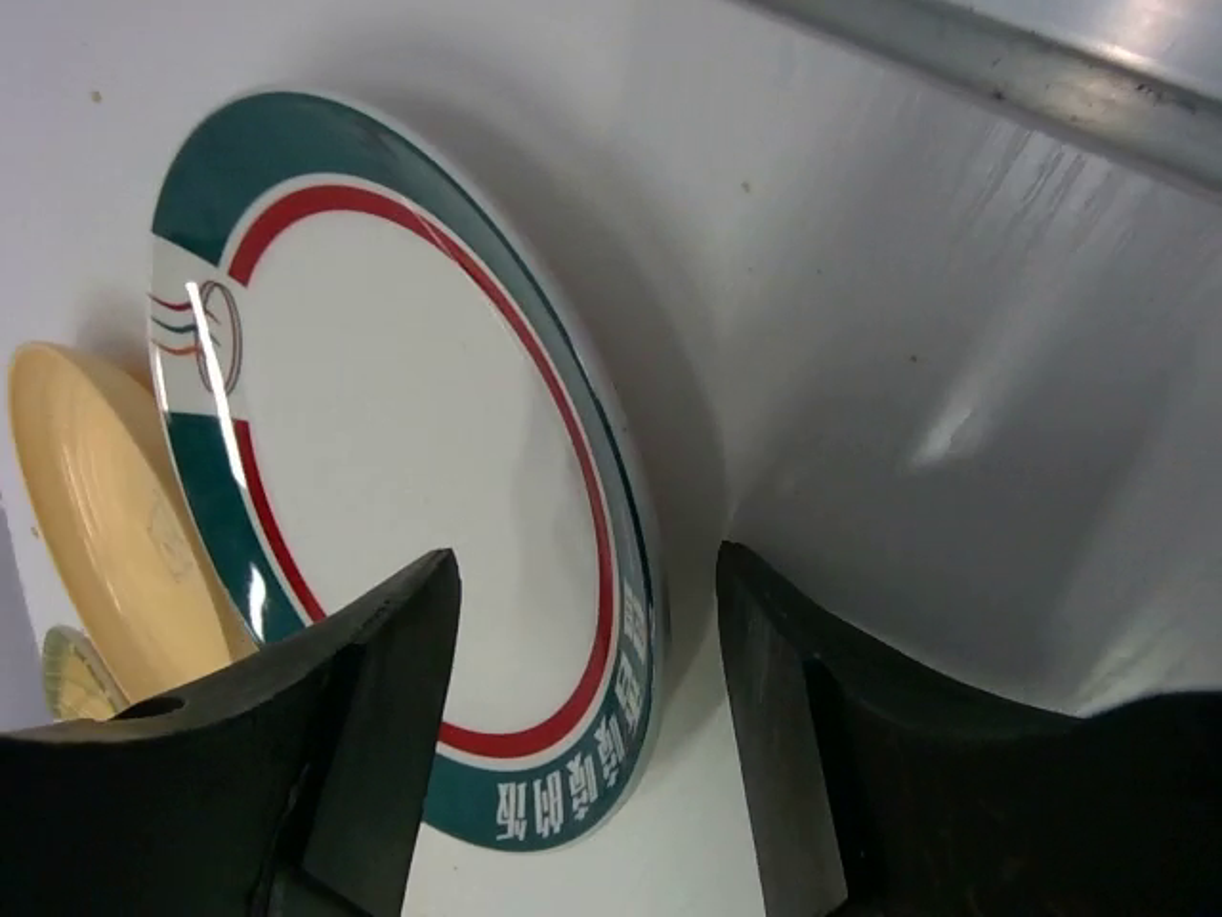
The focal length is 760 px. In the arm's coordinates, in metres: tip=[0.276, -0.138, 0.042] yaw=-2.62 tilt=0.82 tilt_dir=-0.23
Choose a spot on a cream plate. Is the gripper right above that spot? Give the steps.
Cream plate: pixel (384, 392)
Going straight down, the gripper lands at: (615, 545)
Error right in the picture ≈ -0.079 m
Error up in the picture ≈ 0.020 m
Picture right, in the arm's axes = (cos(yaw), sin(yaw)) = (cos(-2.62), sin(-2.62)) = (-0.867, -0.498)
Picture up, in the arm's axes = (-sin(yaw), cos(yaw)) = (0.498, -0.867)
Move = error right * picture right + error up * picture up = -0.079 * (-0.867, -0.498) + 0.020 * (0.498, -0.867) = (0.078, 0.022) m
Goal = tip + move = (0.276, -0.138) + (0.078, 0.022) = (0.354, -0.116) m
Length of the move = sqrt(0.078^2 + 0.022^2) = 0.081 m
Lined up (within 0.02 m)? 0.081 >= 0.02, so no
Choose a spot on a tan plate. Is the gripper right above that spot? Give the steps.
Tan plate: pixel (155, 610)
Going straight down, the gripper lands at: (615, 545)
Error right in the picture ≈ -0.287 m
Error up in the picture ≈ -0.121 m
Picture right, in the arm's axes = (cos(yaw), sin(yaw)) = (cos(-2.62), sin(-2.62)) = (-0.867, -0.498)
Picture up, in the arm's axes = (-sin(yaw), cos(yaw)) = (0.498, -0.867)
Move = error right * picture right + error up * picture up = -0.287 * (-0.867, -0.498) + (-0.121) * (0.498, -0.867) = (0.189, 0.248) m
Goal = tip + move = (0.276, -0.138) + (0.189, 0.248) = (0.465, 0.110) m
Length of the move = sqrt(0.189^2 + 0.248^2) = 0.312 m
Lined up (within 0.02 m)? 0.312 >= 0.02, so no
